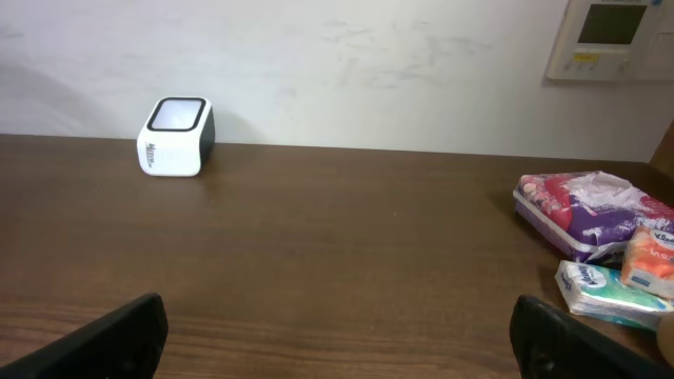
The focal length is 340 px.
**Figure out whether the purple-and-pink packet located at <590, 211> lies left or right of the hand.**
Right.

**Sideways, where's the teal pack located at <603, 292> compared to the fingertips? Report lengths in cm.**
Right by 22.6 cm.

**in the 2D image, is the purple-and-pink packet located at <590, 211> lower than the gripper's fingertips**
No.

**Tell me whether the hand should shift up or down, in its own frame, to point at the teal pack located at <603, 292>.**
Down.

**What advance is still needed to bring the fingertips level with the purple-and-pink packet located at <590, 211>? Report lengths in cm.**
24.1 cm.

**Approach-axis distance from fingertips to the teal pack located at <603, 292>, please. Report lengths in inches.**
6.0 in.

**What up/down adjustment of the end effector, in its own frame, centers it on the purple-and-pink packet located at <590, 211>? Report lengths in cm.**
Down by 9.6 cm.

